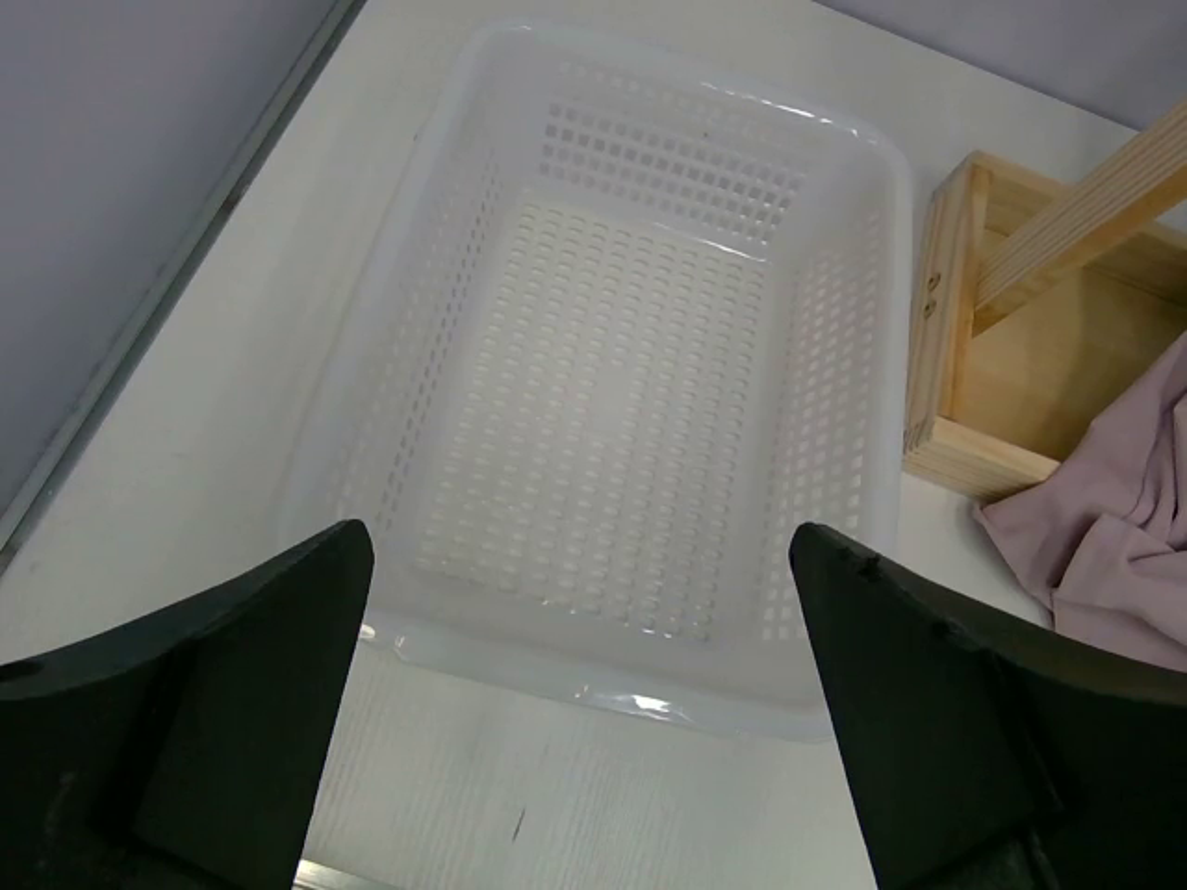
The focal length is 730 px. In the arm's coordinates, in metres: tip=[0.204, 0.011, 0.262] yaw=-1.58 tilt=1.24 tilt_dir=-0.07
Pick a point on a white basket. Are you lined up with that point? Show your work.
White basket: at (620, 360)
Spot straight below the gripper: (522, 635)
Error right in the picture ~ 0.061 m
Error up in the picture ~ 0.180 m
Picture right, in the arm's axes = (cos(yaw), sin(yaw)) = (cos(-1.58), sin(-1.58)) = (-0.009, -1.000)
Picture up, in the arm's axes = (-sin(yaw), cos(yaw)) = (1.000, -0.009)
Move = error right * picture right + error up * picture up = 0.061 * (-0.009, -1.000) + 0.180 * (1.000, -0.009) = (0.179, -0.063) m
New position = tip + move = (0.204, 0.011) + (0.179, -0.063) = (0.383, -0.052) m
Length of the move = sqrt(0.179**2 + (-0.063)**2) = 0.190 m
Lined up (within 0.02 m)? 0.190 >= 0.02, so no
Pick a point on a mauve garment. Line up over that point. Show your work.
Mauve garment: at (1095, 542)
Spot straight below the gripper: (522, 635)
Error right in the picture ~ 0.325 m
Error up in the picture ~ 0.065 m
Picture right, in the arm's axes = (cos(yaw), sin(yaw)) = (cos(-1.58), sin(-1.58)) = (-0.009, -1.000)
Picture up, in the arm's axes = (-sin(yaw), cos(yaw)) = (1.000, -0.009)
Move = error right * picture right + error up * picture up = 0.325 * (-0.009, -1.000) + 0.065 * (1.000, -0.009) = (0.062, -0.326) m
New position = tip + move = (0.204, 0.011) + (0.062, -0.326) = (0.266, -0.315) m
Length of the move = sqrt(0.062**2 + (-0.326)**2) = 0.332 m
Lined up to begin with (within 0.02 m)? 0.332 >= 0.02, so no
